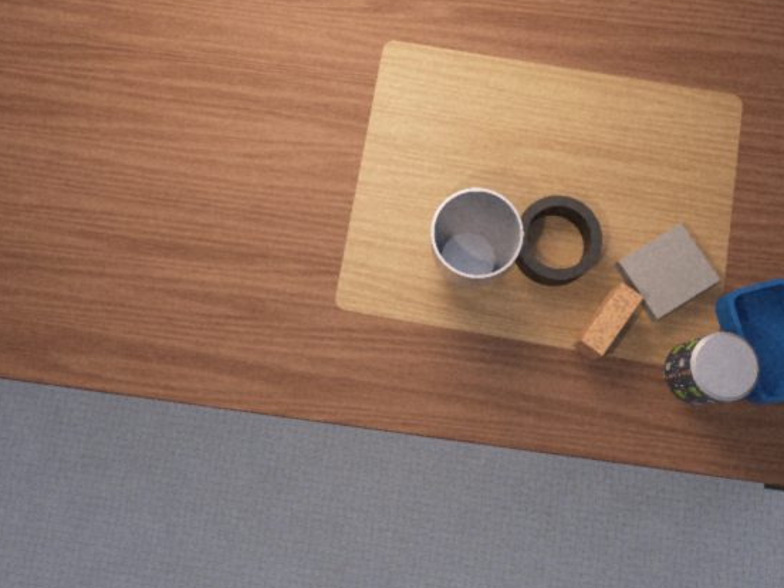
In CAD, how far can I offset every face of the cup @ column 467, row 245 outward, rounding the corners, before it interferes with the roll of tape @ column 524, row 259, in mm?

11mm.

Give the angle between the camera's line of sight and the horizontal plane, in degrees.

81 deg.

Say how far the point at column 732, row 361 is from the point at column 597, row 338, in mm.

144mm.

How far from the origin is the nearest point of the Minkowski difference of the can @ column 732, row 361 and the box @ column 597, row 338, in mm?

68mm.

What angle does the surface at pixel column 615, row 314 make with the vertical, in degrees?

90 deg.

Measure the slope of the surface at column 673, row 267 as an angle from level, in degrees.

0 deg.

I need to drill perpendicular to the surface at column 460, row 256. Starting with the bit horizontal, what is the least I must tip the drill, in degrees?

90 deg.

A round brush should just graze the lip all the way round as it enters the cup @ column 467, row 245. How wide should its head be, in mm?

92mm.

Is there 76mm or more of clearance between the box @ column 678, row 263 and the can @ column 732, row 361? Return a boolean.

False

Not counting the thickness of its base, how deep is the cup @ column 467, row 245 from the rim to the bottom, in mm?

142mm.

